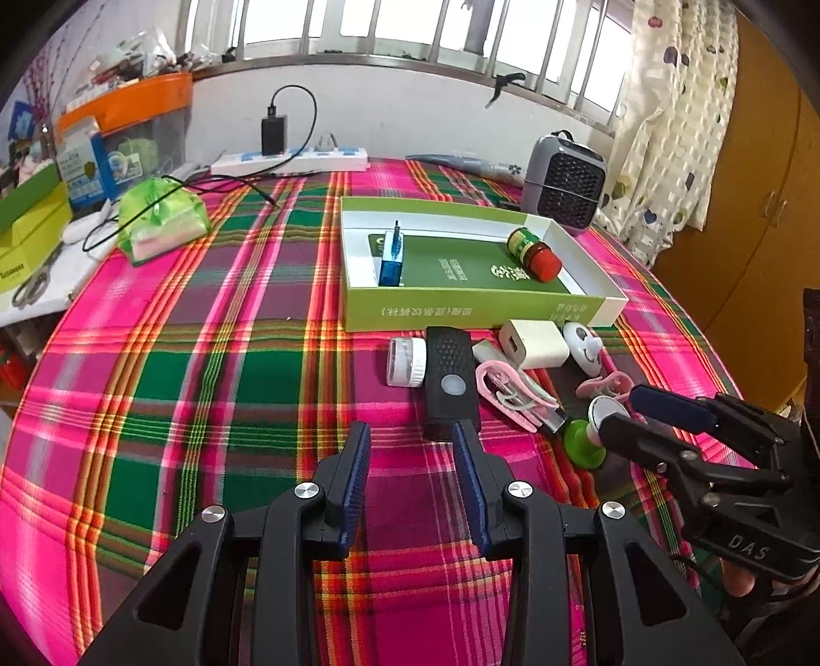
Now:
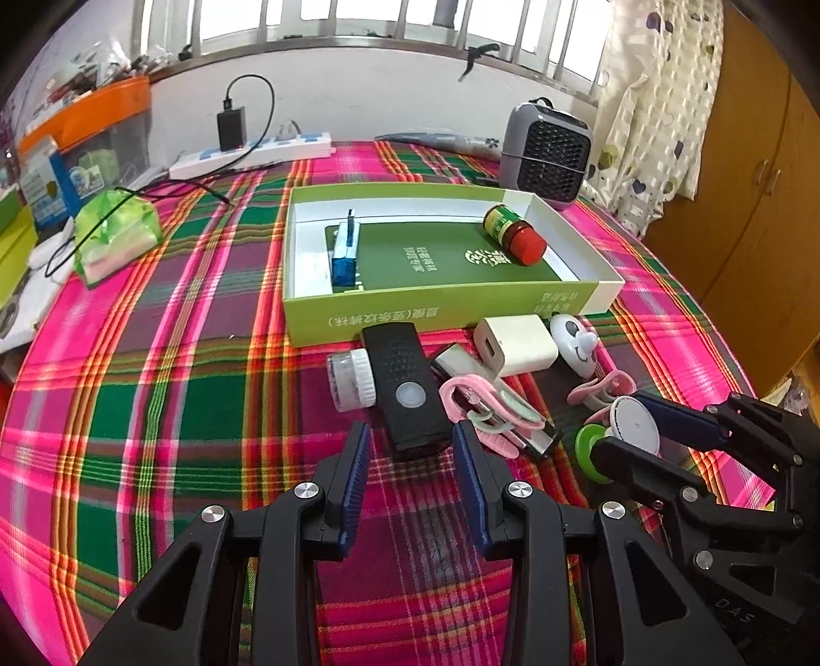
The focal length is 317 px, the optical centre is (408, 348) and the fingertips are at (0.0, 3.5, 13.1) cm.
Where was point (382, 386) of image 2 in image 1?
[431, 370]
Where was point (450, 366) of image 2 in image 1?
[480, 356]
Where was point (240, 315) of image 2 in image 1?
[295, 301]
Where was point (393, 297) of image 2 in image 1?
[437, 295]
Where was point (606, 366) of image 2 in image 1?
[609, 368]
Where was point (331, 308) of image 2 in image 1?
[385, 299]
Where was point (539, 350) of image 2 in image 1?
[554, 349]
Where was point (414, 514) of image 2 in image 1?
[450, 473]
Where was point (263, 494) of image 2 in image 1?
[317, 451]
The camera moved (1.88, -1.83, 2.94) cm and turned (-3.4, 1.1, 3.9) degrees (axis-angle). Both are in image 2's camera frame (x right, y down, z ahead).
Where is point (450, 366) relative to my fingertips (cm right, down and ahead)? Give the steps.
In image 1: (480, 356)
Lens distortion: small
Without the rotation = (480, 356) rotated by (3.4, -1.1, -3.9) degrees = (473, 333)
Disparity in y = 333 - 366 = -33 px
Pixels from centre = 333 - 348 = -15 px
Depth = (focal length * move down - pixels from centre * move ahead) / disparity = (317 * (-1.83) - (-15) * 2.94) / (-33) = (-580.11 - (-44.1)) / (-33) = -536.01 / (-33) = 16.2 cm
Right of the camera = (x - centre x) * depth / focal length = (450 - 408) * 16.2 / 317 = 2.1 cm
Down from the camera = (y - centre y) * depth / focal length = (366 - 348) * 16.2 / 317 = 0.9 cm
From the fingertips = (right, down, depth) - fingertips = (2.1, 0.9, 16.2) - (0.0, 3.5, 13.1) = (2.1, -2.6, 3.1) cm
Between the fingers? no
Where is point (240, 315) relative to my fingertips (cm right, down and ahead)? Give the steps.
In image 1: (295, 301)
Lens distortion: too large to triangulate
Depth by eye ~ 17.5 cm
Right of the camera ~ -10.4 cm
Down from the camera ~ -2.1 cm
From the fingertips = (right, down, depth) - fingertips = (-10.4, -2.1, 17.5) - (0.0, 3.5, 13.1) = (-10.4, -5.6, 4.4) cm
Between the fingers? no
